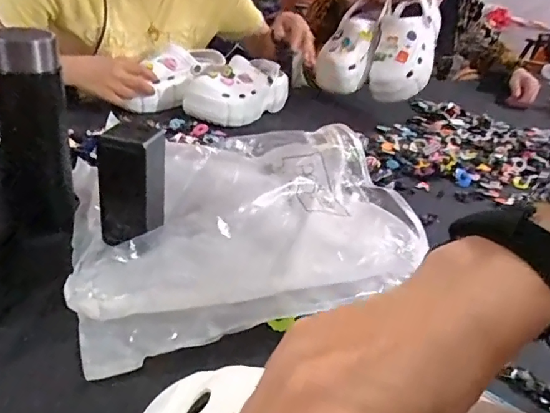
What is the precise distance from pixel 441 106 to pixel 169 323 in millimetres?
862

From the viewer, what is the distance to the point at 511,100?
1219 millimetres

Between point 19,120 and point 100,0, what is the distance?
438 millimetres

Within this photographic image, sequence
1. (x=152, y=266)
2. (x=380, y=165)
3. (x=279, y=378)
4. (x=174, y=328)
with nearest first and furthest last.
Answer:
(x=279, y=378), (x=174, y=328), (x=152, y=266), (x=380, y=165)

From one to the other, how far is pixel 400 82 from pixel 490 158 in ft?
0.757

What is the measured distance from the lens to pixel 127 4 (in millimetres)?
853

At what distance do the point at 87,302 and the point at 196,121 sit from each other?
1.525ft

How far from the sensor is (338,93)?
970 millimetres

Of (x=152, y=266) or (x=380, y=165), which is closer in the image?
(x=152, y=266)

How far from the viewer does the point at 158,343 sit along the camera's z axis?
404mm

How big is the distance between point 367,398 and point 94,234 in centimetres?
42.4

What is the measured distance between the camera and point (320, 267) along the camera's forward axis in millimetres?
466

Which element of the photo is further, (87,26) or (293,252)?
(87,26)

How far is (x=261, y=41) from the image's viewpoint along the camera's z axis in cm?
108.0

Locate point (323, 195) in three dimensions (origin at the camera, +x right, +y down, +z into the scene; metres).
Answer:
(0.057, -0.013, 0.568)

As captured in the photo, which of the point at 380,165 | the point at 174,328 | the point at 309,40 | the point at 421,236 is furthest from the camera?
the point at 309,40

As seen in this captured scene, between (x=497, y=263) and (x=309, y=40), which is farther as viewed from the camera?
(x=309, y=40)

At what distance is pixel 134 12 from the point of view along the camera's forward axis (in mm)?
866

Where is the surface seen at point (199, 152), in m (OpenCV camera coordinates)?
(-0.097, -0.069, 0.621)

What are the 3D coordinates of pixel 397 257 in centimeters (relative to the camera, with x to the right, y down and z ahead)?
(11.9, 5.0, 46.9)

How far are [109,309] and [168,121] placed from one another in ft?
1.553

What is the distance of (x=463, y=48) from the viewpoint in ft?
4.661

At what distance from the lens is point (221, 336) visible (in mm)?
411
